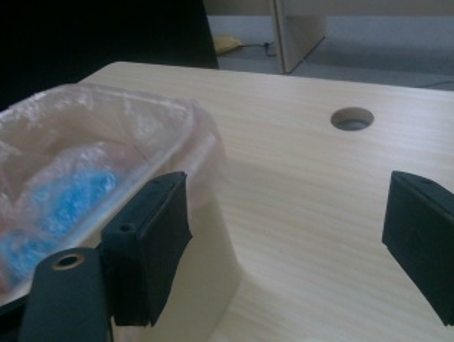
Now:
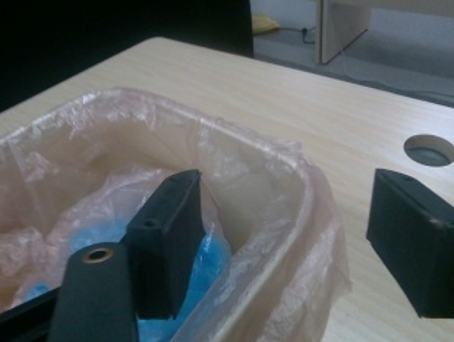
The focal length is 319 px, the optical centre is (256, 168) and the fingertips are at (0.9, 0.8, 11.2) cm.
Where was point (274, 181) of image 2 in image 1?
[173, 123]
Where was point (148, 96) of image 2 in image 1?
[86, 86]
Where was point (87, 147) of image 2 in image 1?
[43, 134]
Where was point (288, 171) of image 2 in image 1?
[181, 114]
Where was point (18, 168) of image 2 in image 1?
out of view
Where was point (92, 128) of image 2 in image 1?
[45, 118]
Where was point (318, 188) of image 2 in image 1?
[201, 120]
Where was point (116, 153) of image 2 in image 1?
[68, 137]
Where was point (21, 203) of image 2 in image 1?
out of view
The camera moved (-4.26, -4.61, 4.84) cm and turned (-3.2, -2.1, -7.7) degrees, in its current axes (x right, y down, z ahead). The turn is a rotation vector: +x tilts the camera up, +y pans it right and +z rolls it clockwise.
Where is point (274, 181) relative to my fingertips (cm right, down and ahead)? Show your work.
Same point in image 1: (173, 123)
Lens distortion: small
Corrected for the turn = (173, 123) rotated by (3.2, 2.1, 7.7) degrees = (193, 95)
Shift in y = 95 - 181 = -86 px
Pixels from centre = 95 - 168 = -73 px
Depth = (focal length × move down - pixels from centre × move ahead) / shift = (319 × (-4.61) - (-73) × 4.84) / (-86) = (-1470.59 - (-353.32)) / (-86) = -1117.27 / (-86) = 13.0 cm
Right of the camera = (x - centre x) × depth / focal length = (274 - 256) × 13.0 / 319 = 0.7 cm
Down from the camera = (y - centre y) × depth / focal length = (181 - 168) × 13.0 / 319 = 0.5 cm
Offset = (right, down, depth) - fingertips = (0.7, 0.5, 13.0) - (0.9, 0.8, 11.2) = (-0.2, -0.3, 1.8) cm
Is that point where the fingertips would close? no
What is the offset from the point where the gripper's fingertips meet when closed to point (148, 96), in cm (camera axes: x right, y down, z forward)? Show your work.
Same point in image 1: (86, 86)
Lens distortion: small
Corrected for the turn = (86, 86) rotated by (3.2, 2.1, 7.7) degrees = (111, 47)
Shift in y = 47 - 96 = -49 px
Pixels from centre = 47 - 168 = -121 px
Depth = (focal length × move down - pixels from centre × move ahead) / shift = (319 × (-4.61) - (-121) × 4.84) / (-49) = (-1470.59 - (-585.64)) / (-49) = -884.95 / (-49) = 18.1 cm
Right of the camera = (x - centre x) × depth / focal length = (148 - 256) × 18.1 / 319 = -6.1 cm
Down from the camera = (y - centre y) × depth / focal length = (96 - 168) × 18.1 / 319 = -4.1 cm
Offset = (right, down, depth) - fingertips = (-6.1, -4.1, 18.1) - (0.9, 0.8, 11.2) = (-7.0, -4.9, 6.9) cm
Is that point where the fingertips would close? no
